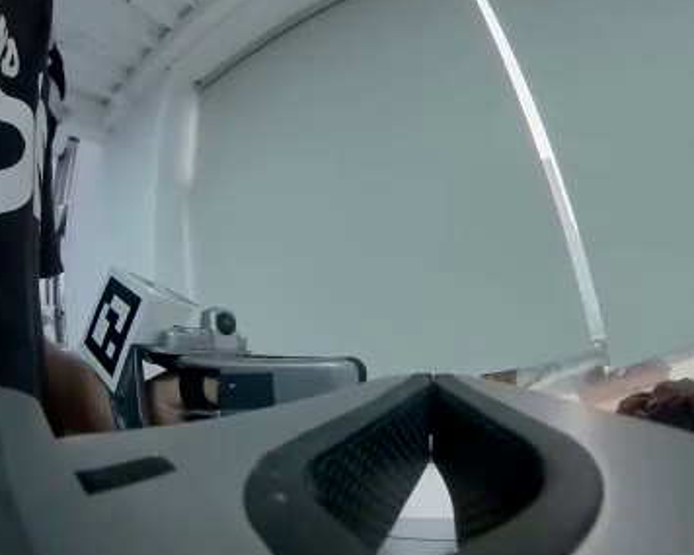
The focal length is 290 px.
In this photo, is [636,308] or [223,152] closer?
[636,308]

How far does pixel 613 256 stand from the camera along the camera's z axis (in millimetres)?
619

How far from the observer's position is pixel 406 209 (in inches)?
38.13

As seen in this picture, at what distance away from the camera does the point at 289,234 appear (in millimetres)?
1249

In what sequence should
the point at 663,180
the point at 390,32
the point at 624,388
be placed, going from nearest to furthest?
the point at 663,180
the point at 624,388
the point at 390,32

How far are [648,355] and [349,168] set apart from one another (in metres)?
1.21

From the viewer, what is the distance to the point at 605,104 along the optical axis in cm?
58.4

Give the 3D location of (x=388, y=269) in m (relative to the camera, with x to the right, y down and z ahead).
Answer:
(0.142, -0.025, 1.011)

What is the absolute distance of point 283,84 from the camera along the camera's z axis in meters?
1.30

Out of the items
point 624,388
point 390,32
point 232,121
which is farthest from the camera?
point 232,121

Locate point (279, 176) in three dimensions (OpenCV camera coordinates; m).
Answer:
(-0.311, -0.437, 1.284)

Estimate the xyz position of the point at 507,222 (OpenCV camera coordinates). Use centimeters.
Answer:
(48.4, -16.0, 78.9)

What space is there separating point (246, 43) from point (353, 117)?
1.07m

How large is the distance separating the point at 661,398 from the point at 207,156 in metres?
2.25

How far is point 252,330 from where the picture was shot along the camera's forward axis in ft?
4.53

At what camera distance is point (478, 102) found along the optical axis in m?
0.81

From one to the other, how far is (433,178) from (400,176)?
12.4cm

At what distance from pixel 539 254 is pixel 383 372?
66.6 cm

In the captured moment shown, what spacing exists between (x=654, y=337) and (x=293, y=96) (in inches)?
67.30

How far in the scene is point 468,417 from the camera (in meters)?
0.08

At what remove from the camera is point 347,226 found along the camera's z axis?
3.595ft

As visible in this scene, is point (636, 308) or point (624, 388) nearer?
point (636, 308)

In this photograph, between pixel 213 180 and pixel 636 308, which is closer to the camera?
pixel 636 308
